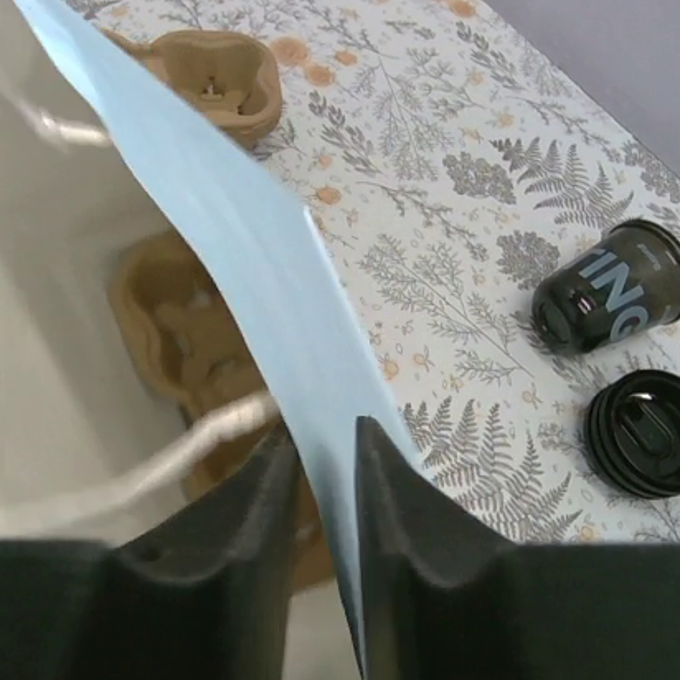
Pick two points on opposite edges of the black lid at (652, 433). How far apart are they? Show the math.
Physical span: about 8.9 cm
Endpoints: (637, 371), (668, 496)
Span in pixels = sqrt((668 - 637)^2 + (496 - 371)^2) = 129 px
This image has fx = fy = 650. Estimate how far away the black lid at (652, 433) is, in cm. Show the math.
Distance = focal length * physical span / span in pixels = 650 * 8.9 / 129 = 44.8 cm
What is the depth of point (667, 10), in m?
0.58
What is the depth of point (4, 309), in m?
0.24
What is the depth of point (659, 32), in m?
0.60
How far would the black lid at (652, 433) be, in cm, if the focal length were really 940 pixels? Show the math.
Distance = focal length * physical span / span in pixels = 940 * 8.9 / 129 = 64.9 cm
